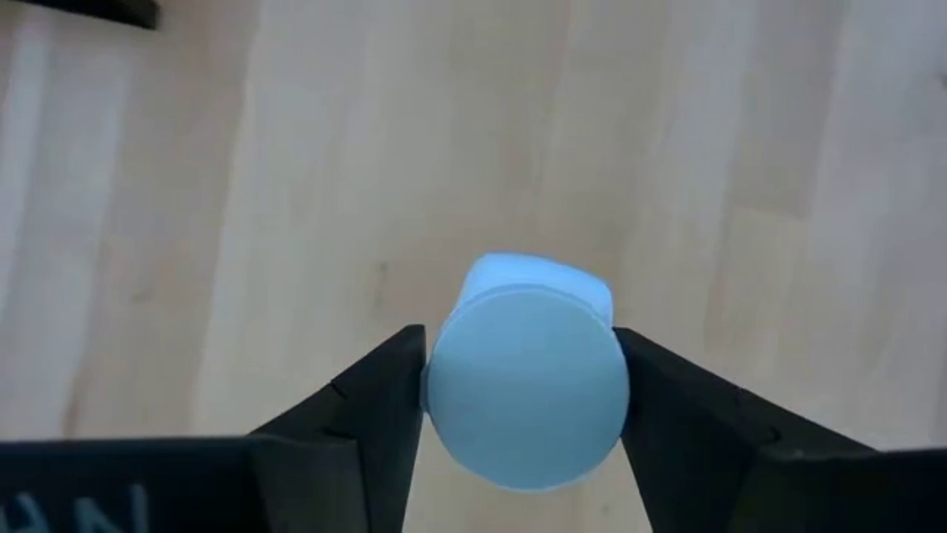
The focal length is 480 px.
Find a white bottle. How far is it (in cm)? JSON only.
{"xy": [521, 388], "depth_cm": 9.3}
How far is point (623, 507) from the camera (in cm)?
23.8
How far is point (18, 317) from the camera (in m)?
0.205
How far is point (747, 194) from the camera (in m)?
0.240
